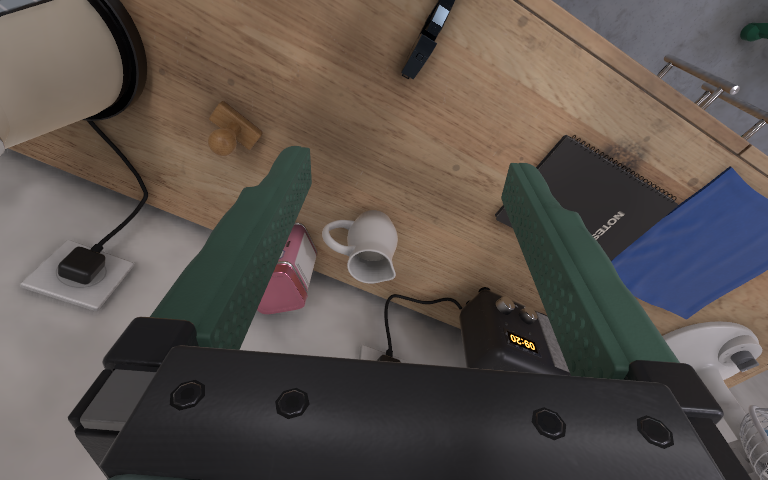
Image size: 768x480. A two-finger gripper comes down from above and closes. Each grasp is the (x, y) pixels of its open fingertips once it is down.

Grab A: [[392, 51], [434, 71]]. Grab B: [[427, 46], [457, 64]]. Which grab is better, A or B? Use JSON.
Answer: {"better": "A", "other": "finger_hits_object"}

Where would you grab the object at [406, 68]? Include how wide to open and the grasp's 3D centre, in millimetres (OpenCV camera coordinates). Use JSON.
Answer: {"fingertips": [[402, 45], [432, 63]], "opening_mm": 41, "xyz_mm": [39, -214, 458]}

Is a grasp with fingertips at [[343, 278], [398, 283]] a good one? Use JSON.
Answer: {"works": false, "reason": "misses"}

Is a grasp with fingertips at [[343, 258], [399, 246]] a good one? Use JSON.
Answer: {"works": true}

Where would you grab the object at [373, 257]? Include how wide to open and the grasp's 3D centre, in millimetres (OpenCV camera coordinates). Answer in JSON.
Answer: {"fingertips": [[342, 259], [400, 243]], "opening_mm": 89, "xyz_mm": [-19, 17, 561]}

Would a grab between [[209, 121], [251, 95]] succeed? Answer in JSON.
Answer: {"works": false, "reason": "slips"}

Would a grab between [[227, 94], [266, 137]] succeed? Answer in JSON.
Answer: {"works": false, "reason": "misses"}

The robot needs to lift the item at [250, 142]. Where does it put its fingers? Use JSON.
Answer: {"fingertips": [[206, 117], [247, 153]]}

